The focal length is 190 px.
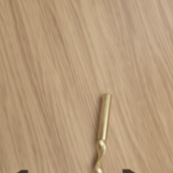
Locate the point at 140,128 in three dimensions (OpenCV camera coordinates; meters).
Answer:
(0.071, 0.055, 0.251)

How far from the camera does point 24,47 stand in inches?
8.77

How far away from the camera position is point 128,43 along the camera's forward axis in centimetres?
26.6

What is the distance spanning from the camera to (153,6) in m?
0.288

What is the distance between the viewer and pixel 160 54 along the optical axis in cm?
27.8

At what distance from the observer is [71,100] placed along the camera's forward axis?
0.230 meters

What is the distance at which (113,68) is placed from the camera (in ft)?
0.831

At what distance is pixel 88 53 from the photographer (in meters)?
0.246

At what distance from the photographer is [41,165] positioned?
208 mm

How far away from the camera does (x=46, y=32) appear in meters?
0.234
